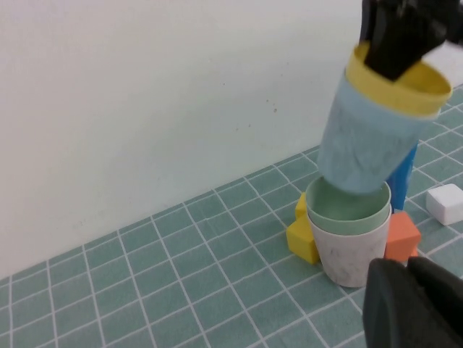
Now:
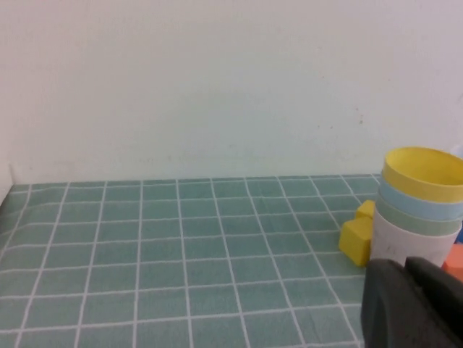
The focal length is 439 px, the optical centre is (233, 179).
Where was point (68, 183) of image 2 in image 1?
[10, 277]
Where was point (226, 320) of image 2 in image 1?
out of view
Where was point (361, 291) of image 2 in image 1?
[321, 292]
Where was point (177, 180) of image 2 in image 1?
[118, 231]
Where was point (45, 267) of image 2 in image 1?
out of view
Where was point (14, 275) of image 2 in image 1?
out of view
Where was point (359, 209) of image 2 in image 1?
[297, 207]
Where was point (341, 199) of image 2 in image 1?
[280, 193]
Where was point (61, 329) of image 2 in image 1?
out of view
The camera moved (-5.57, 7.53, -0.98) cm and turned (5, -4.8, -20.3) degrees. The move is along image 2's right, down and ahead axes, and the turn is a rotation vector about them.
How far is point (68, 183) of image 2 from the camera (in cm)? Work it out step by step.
Same point in image 1: (10, 277)
Lens distortion: small
With the camera's turn undone = (10, 277) rotated by (-5, 4.8, 20.3) degrees = (25, 237)
Shift in y = 237 - 183 = 54 px
Pixels from centre = 237 - 179 = 58 px
Depth = (focal length · move down - pixels from centre · move ahead) / shift = (439 · 7.53 - 58 · (-0.98)) / 54 = (3305.67 - (-56.84)) / 54 = 3362.51 / 54 = 62.3 cm
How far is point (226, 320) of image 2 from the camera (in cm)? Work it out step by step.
Same point in image 1: out of view, so can't triangulate
Depth by eye ≈ 41.3 cm
